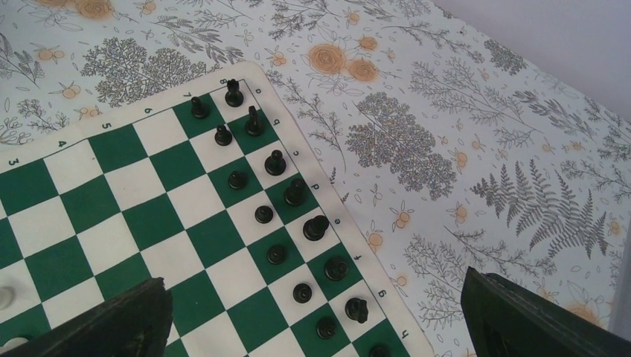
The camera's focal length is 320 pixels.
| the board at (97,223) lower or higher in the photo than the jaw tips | higher |
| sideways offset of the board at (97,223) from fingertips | left: 18.4 cm |
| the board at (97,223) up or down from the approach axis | down |
